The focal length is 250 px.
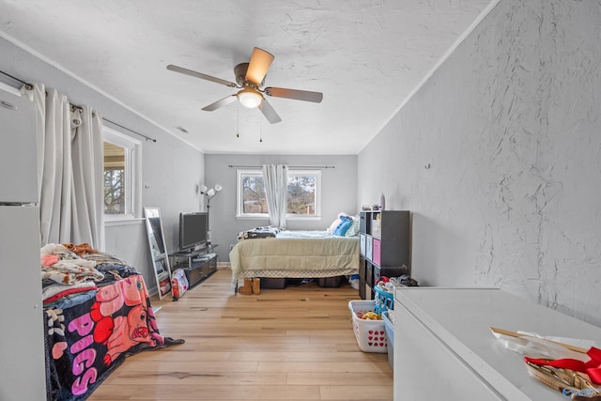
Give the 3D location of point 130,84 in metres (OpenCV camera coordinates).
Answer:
(-1.58, -1.07, 2.34)

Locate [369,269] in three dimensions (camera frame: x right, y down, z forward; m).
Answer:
(0.82, 0.81, 3.00)

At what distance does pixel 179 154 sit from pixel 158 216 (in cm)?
120

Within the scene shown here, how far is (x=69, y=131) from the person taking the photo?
6.70 feet

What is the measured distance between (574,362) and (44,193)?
9.19ft

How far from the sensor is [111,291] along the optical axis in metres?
1.82

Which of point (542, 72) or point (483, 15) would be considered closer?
point (542, 72)

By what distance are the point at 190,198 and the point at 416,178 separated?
3780 millimetres

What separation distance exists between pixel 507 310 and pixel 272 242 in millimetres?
2912

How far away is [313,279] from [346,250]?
30.2 inches

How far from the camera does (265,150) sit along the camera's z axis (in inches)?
194

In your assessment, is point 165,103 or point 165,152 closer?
point 165,103

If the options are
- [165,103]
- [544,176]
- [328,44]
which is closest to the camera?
[544,176]

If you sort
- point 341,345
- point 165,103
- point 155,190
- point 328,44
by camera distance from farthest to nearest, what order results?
point 155,190
point 165,103
point 341,345
point 328,44

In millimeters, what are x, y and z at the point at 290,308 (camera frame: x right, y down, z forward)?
(-115, 1259, 2949)

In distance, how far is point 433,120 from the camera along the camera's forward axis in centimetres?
201

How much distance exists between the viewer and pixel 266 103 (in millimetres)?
2152

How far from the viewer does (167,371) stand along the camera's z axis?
1.82 metres

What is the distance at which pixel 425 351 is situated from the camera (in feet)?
2.79

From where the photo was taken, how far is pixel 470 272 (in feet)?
5.02

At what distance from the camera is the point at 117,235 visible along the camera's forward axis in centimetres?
277

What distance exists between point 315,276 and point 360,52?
2.83m
